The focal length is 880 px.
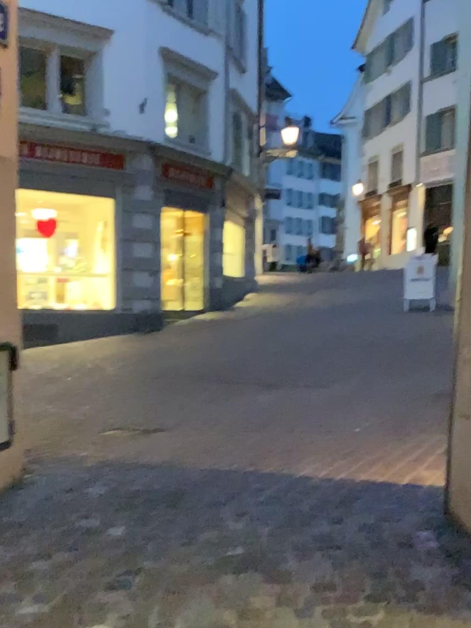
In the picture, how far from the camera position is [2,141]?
4.61 metres

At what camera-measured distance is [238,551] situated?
3.48 m

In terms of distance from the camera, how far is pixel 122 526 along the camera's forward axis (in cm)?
387

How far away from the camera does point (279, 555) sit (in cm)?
341

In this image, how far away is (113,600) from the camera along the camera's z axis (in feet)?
9.92

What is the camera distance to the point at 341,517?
3.90 meters

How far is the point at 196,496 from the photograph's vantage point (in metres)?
4.28

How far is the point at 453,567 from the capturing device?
3200 millimetres

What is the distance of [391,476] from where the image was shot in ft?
14.5
